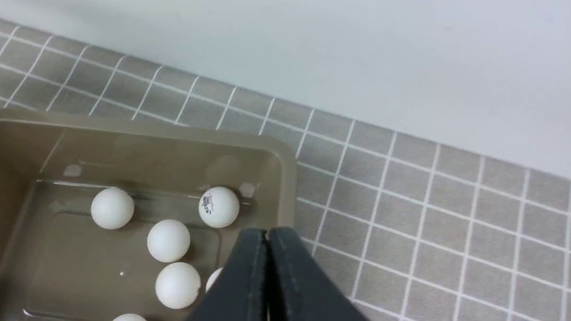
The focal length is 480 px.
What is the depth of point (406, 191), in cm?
51.5
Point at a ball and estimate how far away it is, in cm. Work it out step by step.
Location: (111, 209)
Endpoints: (97, 194), (126, 223)
Apparent size = √((126 - 97)² + (223 - 194)²) = 41 px
True size ≈ 4.2 cm
Distance from the camera = focal length · true size / apparent size = 480 · 4.2 / 41 = 49.2 cm
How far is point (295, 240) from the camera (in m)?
0.106
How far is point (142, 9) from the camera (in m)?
0.495
